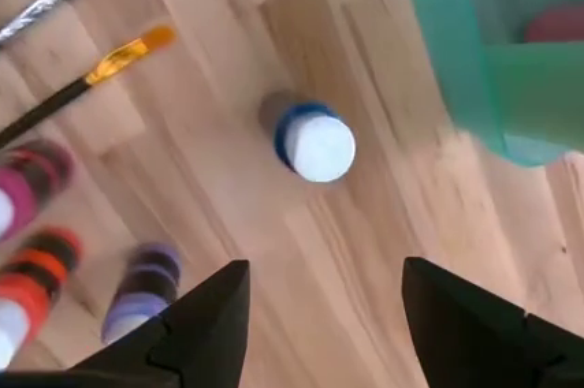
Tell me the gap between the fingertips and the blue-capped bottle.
3.1 inches away.
